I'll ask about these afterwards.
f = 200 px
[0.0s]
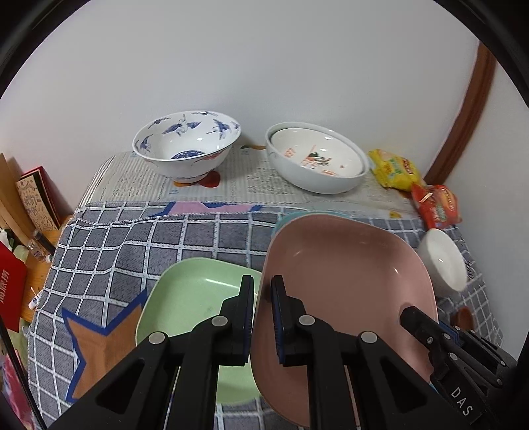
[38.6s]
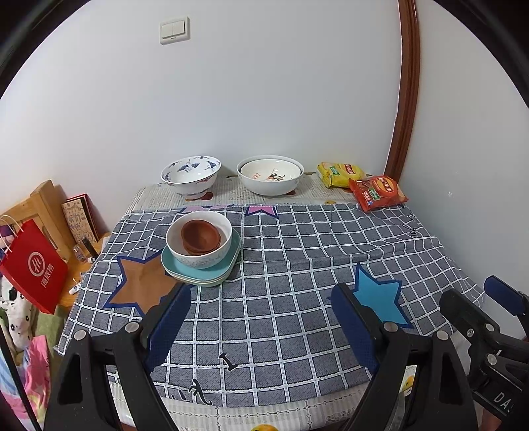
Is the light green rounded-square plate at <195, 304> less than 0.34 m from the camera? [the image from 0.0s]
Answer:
yes
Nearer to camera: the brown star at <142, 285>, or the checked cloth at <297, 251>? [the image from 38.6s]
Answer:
brown star
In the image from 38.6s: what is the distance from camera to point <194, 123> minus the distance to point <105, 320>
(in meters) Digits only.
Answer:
0.283
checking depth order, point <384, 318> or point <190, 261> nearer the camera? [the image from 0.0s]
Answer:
point <384, 318>
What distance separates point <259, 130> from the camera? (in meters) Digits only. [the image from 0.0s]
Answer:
0.401
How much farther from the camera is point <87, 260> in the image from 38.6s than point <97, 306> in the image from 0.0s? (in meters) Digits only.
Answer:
0.413
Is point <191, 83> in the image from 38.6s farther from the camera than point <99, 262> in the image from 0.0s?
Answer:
yes
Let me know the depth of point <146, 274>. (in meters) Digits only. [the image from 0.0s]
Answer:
0.211
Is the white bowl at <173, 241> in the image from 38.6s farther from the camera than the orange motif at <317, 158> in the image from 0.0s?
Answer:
no
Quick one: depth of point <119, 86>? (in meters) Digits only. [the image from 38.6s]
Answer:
0.399
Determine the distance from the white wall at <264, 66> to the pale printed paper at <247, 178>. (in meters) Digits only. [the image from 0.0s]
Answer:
0.228
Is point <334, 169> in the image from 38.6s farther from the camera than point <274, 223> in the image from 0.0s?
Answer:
yes
